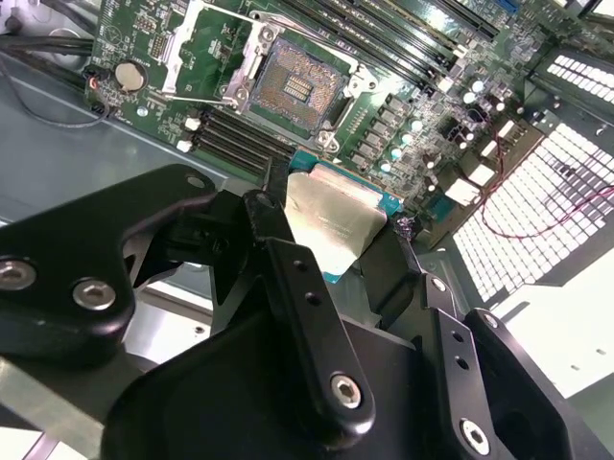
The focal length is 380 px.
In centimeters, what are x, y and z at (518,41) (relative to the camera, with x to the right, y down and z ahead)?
(14.7, -12.9, 26.0)

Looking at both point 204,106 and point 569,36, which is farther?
point 204,106

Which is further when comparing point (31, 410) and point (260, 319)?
point (260, 319)

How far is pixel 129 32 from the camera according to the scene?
0.263 metres

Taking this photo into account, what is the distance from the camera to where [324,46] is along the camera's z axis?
0.863 ft

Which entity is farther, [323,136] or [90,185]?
[323,136]

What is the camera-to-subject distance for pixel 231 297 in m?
0.100

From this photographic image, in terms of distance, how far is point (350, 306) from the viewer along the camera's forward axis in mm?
282

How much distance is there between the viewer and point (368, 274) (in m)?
0.146

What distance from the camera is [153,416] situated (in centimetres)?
5.3

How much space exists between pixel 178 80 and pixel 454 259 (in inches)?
9.90

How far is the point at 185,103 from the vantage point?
292mm

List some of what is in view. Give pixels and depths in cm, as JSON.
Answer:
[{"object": "green board", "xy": [154, 39], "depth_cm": 26.6}, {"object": "flat square silver-grey cpu", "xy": [331, 223], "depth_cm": 15.0}]

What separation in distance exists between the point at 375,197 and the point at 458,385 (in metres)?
0.085

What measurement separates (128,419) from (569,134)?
29.0 cm

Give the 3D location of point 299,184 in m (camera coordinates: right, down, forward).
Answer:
(-0.002, -0.016, 0.144)

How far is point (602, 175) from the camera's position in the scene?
8.35 inches
